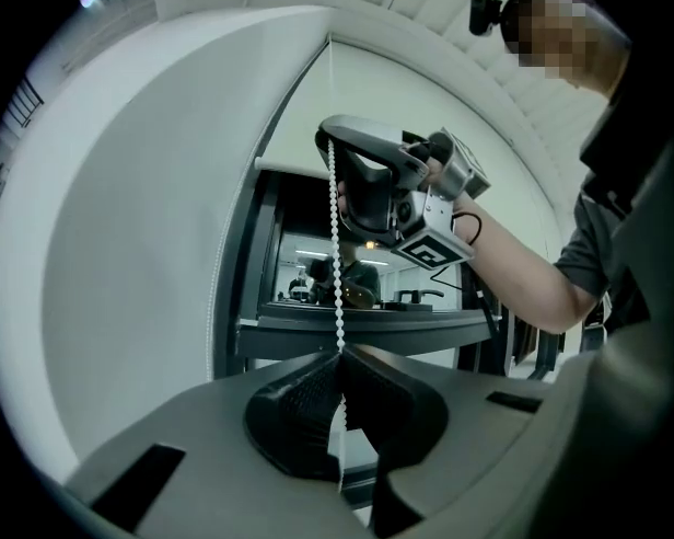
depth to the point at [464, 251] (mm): 113
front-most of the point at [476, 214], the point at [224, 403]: point at [224, 403]
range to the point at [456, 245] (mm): 113
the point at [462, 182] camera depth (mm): 104
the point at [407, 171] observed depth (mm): 129
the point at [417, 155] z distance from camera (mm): 119
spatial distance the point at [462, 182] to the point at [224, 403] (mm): 191
